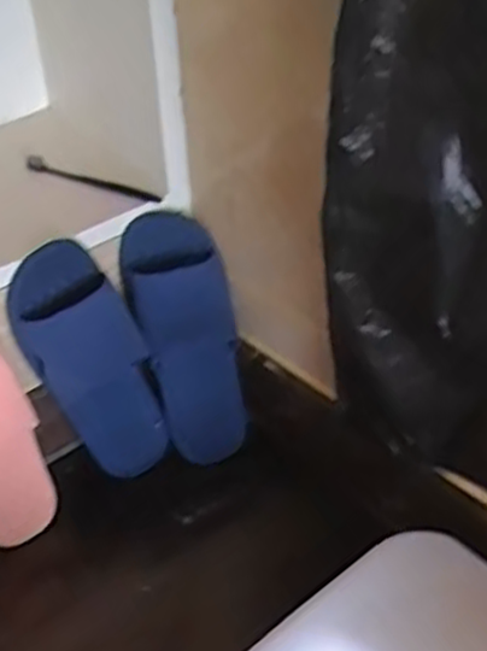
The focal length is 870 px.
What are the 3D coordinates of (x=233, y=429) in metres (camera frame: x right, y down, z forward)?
(-0.011, 0.113, 0.940)

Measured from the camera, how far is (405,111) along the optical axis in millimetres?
576

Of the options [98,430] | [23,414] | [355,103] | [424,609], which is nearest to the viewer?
[355,103]

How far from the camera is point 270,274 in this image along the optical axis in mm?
970

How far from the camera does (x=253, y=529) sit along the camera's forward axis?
895 millimetres

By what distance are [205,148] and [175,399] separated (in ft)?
0.850

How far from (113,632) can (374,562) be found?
0.263 metres

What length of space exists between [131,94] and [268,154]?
15.8 cm

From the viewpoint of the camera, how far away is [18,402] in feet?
2.627

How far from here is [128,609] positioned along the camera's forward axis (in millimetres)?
829

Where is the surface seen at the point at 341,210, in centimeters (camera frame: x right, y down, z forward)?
(7.0, -8.2, 62.7)

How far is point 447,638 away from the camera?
698 mm

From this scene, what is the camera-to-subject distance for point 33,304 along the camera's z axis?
818 mm

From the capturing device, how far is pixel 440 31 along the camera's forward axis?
54.3 cm

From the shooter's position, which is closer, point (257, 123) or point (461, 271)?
point (461, 271)

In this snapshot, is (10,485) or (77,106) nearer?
(10,485)

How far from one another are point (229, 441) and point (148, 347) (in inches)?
6.27

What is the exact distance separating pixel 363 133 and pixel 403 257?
0.106 metres

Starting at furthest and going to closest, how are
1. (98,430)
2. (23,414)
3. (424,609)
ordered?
(98,430)
(23,414)
(424,609)

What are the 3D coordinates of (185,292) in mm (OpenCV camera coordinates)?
(-58, -33, 861)

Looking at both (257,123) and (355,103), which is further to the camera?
(257,123)

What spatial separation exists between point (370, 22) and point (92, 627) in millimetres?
594

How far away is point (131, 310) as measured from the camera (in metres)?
0.864
